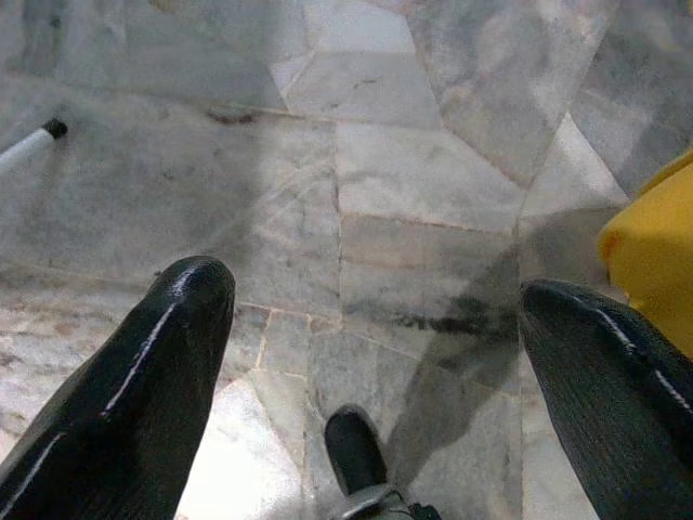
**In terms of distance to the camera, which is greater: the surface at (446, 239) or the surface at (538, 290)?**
The farther one is the surface at (446, 239).

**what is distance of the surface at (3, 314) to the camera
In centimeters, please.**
Somewhere near 68.0 cm.

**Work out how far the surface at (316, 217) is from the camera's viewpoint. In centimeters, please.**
About 69.9 cm.

